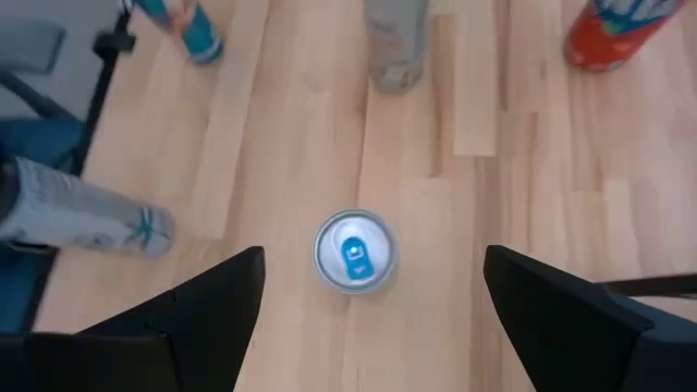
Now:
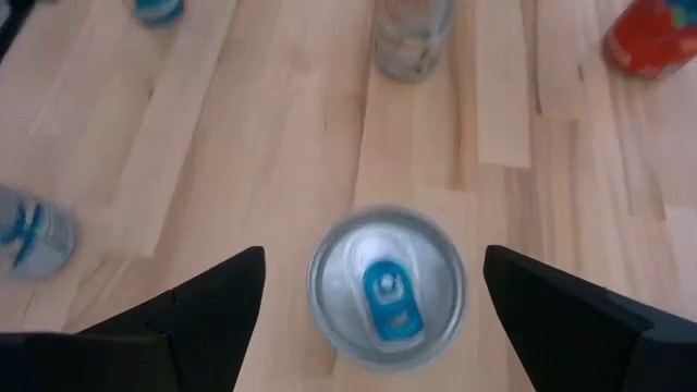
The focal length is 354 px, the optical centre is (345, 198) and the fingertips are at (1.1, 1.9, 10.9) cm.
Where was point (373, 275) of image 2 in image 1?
[346, 246]
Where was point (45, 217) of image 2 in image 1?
[154, 216]
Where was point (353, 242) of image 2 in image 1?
[336, 229]
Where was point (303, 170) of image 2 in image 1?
[320, 171]
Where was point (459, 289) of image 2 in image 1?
[393, 251]
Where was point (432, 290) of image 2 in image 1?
[378, 252]
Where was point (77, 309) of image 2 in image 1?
[180, 277]
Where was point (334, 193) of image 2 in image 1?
[343, 186]
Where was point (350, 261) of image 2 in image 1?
[335, 240]
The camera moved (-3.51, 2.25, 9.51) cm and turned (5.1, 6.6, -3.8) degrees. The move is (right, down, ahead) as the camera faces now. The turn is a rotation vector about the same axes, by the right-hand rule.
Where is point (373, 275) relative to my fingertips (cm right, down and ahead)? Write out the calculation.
In image 1: (346, 246)
Lens distortion: small
With the camera's turn undone = (346, 246) rotated by (-5.1, -6.6, 3.8) degrees = (300, 278)
Shift in x = 300 - 373 = -73 px
Pixels from centre = 300 - 345 = -45 px
Depth = (focal length * move right - pixels from centre * move ahead) / shift = (354 * (-3.51) - (-45) * 9.51) / (-73) = (-1242.54 - (-427.95)) / (-73) = -814.59 / (-73) = 11.2 cm
Right of the camera = (x - centre x) * depth / focal length = (373 - 345) * 11.2 / 354 = 0.9 cm
Down from the camera = (y - centre y) * depth / focal length = (275 - 198) * 11.2 / 354 = 2.4 cm
Offset = (right, down, depth) - fingertips = (0.9, 2.4, 11.2) - (1.1, 1.9, 10.9) = (-0.2, 0.5, 0.3) cm
Would closing now pinch that exact spot? yes
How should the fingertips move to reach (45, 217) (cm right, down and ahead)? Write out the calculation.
In image 1: (154, 216)
Lens distortion: small
With the camera's turn undone = (154, 216) rotated by (-5.1, -6.6, 3.8) degrees = (94, 235)
Shift in x = 94 - 45 = 49 px
Pixels from centre = 94 - 345 = -251 px
Depth = (focal length * move right - pixels from centre * move ahead) / shift = (354 * (-3.51) - (-251) * 9.51) / 49 = (-1242.54 - (-2387.01)) / 49 = 1144.47 / 49 = 23.4 cm
Right of the camera: about -20.1 cm
Down from the camera: about 1.3 cm
Offset = (right, down, depth) - fingertips = (-20.1, 1.3, 23.4) - (1.1, 1.9, 10.9) = (-21.2, -0.6, 12.5) cm
Would closing now pinch that exact spot? no
